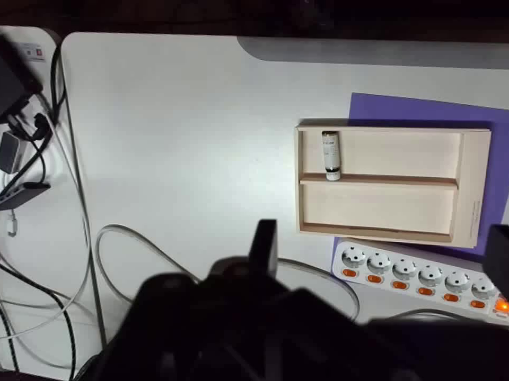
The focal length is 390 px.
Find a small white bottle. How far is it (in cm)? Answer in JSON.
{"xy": [331, 155], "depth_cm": 61.2}
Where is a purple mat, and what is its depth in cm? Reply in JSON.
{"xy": [507, 154], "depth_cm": 58.5}
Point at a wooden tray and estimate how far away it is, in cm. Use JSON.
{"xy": [377, 180], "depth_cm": 62.3}
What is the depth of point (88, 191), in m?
0.733
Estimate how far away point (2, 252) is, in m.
0.817
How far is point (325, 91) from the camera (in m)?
0.601
